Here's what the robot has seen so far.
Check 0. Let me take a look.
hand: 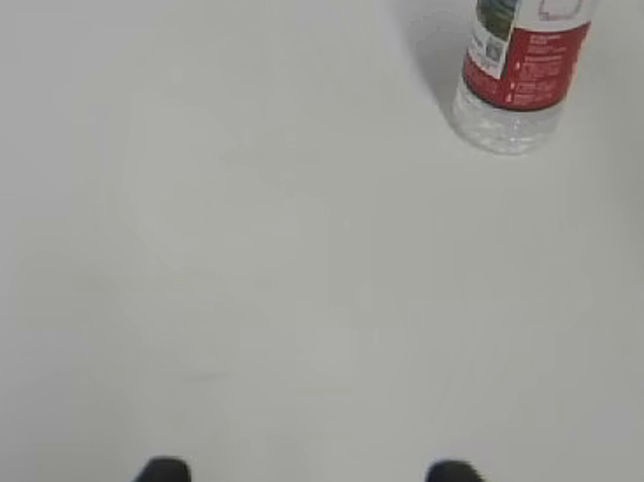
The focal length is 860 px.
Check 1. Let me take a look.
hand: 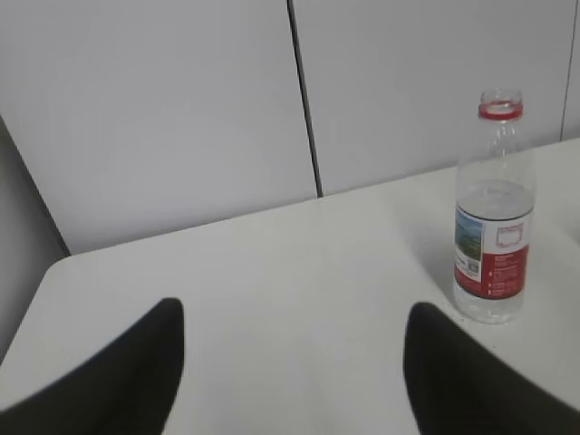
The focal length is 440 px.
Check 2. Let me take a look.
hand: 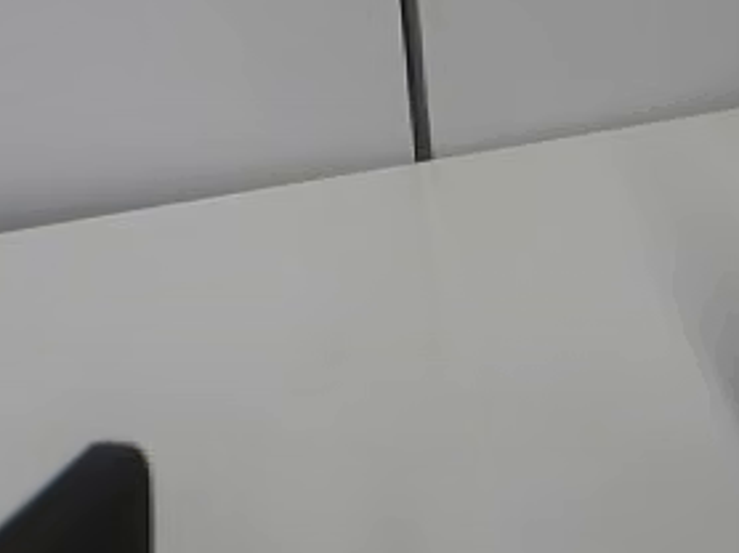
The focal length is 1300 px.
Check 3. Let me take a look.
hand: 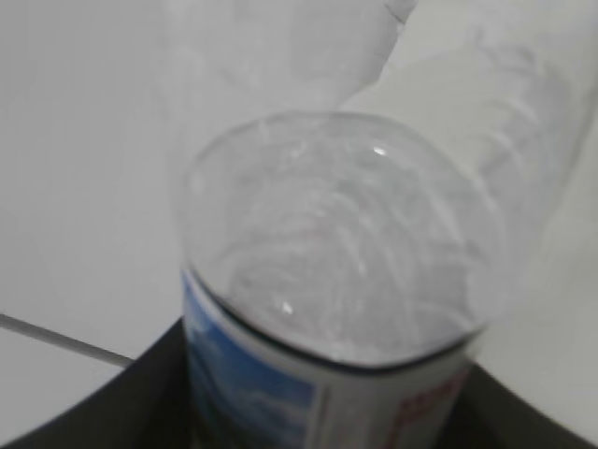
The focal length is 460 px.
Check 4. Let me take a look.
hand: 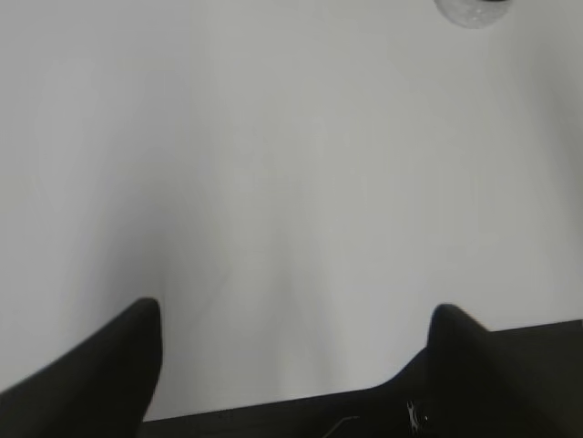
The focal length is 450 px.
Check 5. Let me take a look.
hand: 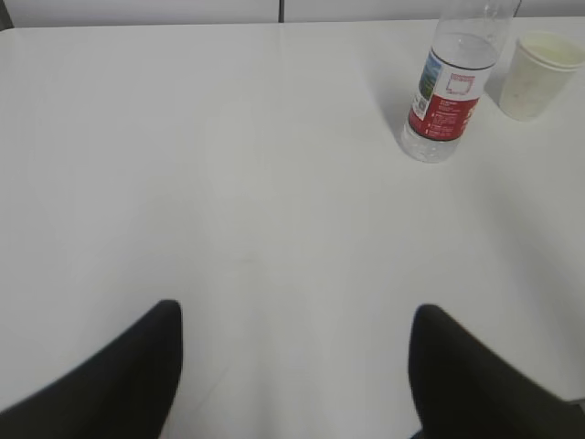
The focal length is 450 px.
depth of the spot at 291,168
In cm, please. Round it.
The distance from the camera to the spot at 291,168 is 47 cm.
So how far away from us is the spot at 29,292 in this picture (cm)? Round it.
From the viewpoint of this photo, the spot at 29,292 is 36 cm away.
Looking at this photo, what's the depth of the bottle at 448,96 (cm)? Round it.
The estimated depth of the bottle at 448,96 from the camera is 43 cm.
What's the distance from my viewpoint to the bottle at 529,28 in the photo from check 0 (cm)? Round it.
From the lens, the bottle at 529,28 in the photo from check 0 is about 44 cm away.
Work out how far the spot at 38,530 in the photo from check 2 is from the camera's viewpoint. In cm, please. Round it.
The spot at 38,530 in the photo from check 2 lies at roughly 10 cm from the camera.
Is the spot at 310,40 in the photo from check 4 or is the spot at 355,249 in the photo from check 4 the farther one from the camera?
Between the spot at 310,40 in the photo from check 4 and the spot at 355,249 in the photo from check 4, the more distant from the lens is the spot at 310,40 in the photo from check 4.
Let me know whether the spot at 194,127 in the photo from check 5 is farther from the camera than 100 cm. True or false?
False.
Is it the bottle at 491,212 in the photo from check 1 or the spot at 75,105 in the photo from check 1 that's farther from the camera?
Of the bottle at 491,212 in the photo from check 1 and the spot at 75,105 in the photo from check 1, the more distant from the viewpoint is the spot at 75,105 in the photo from check 1.
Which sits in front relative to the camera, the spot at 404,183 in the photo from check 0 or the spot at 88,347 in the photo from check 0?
From the camera's viewpoint, the closer of the spot at 404,183 in the photo from check 0 and the spot at 88,347 in the photo from check 0 is the spot at 88,347 in the photo from check 0.
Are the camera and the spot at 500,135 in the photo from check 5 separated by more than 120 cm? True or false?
False.
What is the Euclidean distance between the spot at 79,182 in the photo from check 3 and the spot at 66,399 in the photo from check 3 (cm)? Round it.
The distance separating the spot at 79,182 in the photo from check 3 and the spot at 66,399 in the photo from check 3 is roughly 16 cm.
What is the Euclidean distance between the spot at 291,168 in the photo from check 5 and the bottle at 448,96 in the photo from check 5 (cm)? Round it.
As the crow flies, the spot at 291,168 in the photo from check 5 to the bottle at 448,96 in the photo from check 5 is 17 cm.
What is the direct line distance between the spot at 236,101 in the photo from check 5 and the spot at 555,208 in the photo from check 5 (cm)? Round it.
A string stretched from the spot at 236,101 in the photo from check 5 to the spot at 555,208 in the photo from check 5 would measure 37 cm.
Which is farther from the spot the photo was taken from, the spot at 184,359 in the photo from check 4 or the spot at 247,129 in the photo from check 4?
Between the spot at 247,129 in the photo from check 4 and the spot at 184,359 in the photo from check 4, the one that lies farther from the camera is the spot at 247,129 in the photo from check 4.
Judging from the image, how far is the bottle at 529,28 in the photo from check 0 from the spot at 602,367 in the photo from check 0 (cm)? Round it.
In the real scene, the bottle at 529,28 in the photo from check 0 and the spot at 602,367 in the photo from check 0 are separated by 17 cm, point to point.
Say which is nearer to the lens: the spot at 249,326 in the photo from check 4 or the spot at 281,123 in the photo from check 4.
Between the spot at 281,123 in the photo from check 4 and the spot at 249,326 in the photo from check 4, the nearer to the camera turns out to be the spot at 249,326 in the photo from check 4.
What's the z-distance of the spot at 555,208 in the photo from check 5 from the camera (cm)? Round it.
By my estimate, the spot at 555,208 in the photo from check 5 is 45 cm from the camera.
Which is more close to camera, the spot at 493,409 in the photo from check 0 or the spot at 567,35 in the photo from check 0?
Out of the spot at 493,409 in the photo from check 0 and the spot at 567,35 in the photo from check 0, closest to the camera is the spot at 493,409 in the photo from check 0.
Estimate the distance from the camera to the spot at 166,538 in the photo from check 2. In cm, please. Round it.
The distance between the lens and the spot at 166,538 in the photo from check 2 is 42 cm.
